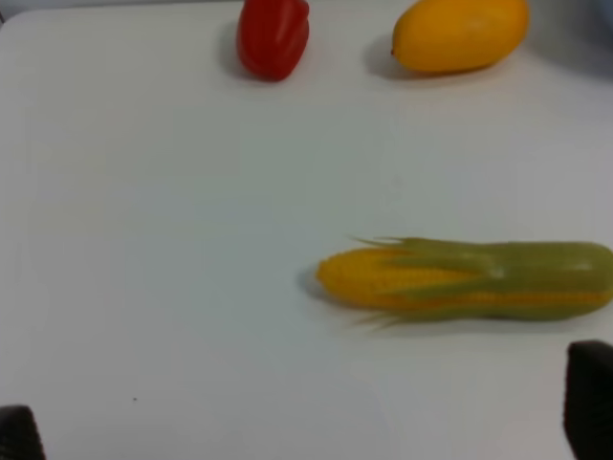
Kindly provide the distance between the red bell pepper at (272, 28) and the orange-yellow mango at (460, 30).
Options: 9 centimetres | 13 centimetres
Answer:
13 centimetres
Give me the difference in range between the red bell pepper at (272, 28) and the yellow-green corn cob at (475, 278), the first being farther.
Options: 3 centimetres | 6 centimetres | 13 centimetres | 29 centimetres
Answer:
13 centimetres
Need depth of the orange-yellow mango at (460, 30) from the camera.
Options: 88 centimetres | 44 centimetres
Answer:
44 centimetres
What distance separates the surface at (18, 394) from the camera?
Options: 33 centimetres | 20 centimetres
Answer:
33 centimetres
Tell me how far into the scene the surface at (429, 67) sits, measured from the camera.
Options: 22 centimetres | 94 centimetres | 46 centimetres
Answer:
46 centimetres
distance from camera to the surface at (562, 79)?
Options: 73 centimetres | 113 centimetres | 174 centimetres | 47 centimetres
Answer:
47 centimetres
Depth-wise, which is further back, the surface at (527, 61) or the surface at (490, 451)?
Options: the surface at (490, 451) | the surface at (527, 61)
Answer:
the surface at (527, 61)
